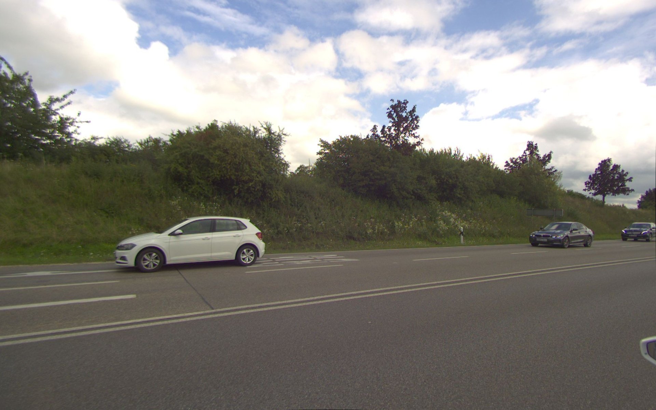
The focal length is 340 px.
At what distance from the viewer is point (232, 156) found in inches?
677

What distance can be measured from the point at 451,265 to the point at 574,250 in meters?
9.01

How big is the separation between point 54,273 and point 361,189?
58.4 feet

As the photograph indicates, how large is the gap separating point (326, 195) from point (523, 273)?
14.2 metres

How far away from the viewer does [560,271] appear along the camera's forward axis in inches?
357

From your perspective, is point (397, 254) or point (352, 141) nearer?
point (397, 254)

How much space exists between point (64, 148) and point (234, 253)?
54.8 feet

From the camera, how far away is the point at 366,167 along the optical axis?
76.4ft

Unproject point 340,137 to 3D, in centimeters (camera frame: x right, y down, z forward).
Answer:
(72, -509, 2545)

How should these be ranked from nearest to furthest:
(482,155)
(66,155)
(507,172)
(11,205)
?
(11,205) < (66,155) < (507,172) < (482,155)

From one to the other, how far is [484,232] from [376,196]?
875 centimetres

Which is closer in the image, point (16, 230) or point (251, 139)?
point (16, 230)

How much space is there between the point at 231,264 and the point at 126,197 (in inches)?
381

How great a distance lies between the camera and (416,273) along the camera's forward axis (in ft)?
27.9

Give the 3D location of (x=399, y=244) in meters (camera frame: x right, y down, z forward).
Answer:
(3.60, 1.85, 17.48)

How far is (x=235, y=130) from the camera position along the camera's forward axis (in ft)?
59.5

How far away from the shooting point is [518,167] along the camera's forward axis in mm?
35502

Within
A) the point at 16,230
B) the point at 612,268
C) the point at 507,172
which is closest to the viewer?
the point at 612,268

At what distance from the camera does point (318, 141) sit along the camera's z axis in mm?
25496

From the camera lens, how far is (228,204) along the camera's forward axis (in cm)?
1733

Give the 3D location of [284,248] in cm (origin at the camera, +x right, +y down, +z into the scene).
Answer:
(-195, 167, 1433)

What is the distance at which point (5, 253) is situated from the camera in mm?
11530

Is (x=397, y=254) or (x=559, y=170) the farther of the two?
(x=559, y=170)
